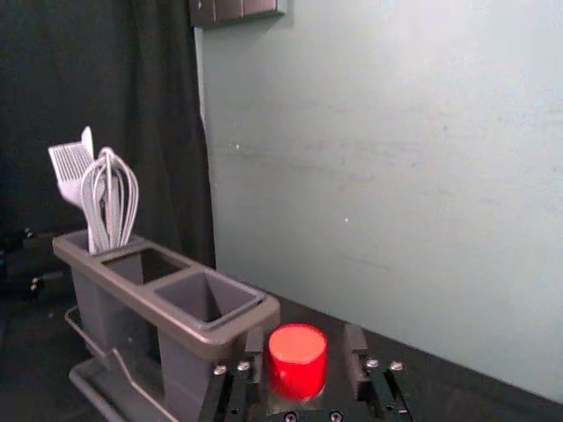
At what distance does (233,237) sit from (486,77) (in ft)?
2.435

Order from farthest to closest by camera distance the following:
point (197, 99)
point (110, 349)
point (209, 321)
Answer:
point (197, 99) > point (110, 349) > point (209, 321)

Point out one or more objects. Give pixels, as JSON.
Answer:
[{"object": "bottle cap", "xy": [298, 356]}]

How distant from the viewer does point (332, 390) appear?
1.186 feet

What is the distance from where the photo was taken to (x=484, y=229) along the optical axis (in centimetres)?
62.2

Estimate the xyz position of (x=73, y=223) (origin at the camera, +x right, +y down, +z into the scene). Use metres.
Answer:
(-0.498, 0.029, 0.825)

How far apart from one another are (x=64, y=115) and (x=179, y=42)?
32.7 cm

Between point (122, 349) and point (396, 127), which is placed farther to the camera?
point (396, 127)

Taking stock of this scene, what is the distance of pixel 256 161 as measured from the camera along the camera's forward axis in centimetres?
90.2

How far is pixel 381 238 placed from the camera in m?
0.750

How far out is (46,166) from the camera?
0.765m

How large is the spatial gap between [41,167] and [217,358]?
0.777 meters

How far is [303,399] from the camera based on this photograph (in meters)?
0.140

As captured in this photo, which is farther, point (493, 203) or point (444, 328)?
point (444, 328)

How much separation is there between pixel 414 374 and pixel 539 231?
1.225 ft

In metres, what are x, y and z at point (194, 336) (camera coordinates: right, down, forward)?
(-0.048, 0.069, 0.192)

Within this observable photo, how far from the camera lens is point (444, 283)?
2.271 ft

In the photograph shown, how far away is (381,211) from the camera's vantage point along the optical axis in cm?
73.2
